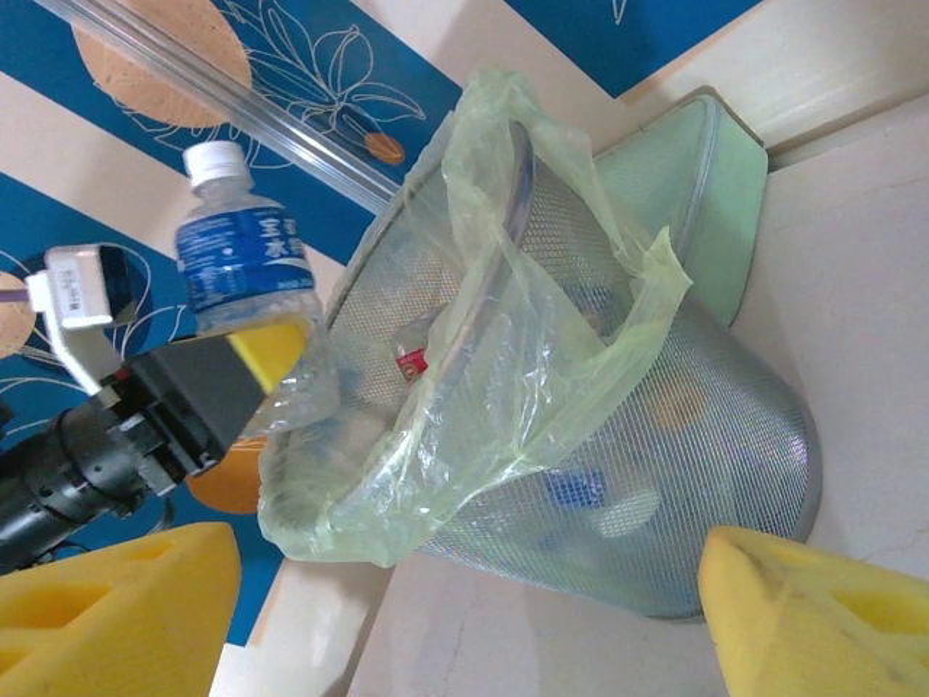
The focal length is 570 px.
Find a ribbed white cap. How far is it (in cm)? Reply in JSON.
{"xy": [211, 160], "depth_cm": 30.3}
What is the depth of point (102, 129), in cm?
70.3
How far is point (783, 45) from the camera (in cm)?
45.8
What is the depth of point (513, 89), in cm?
24.1
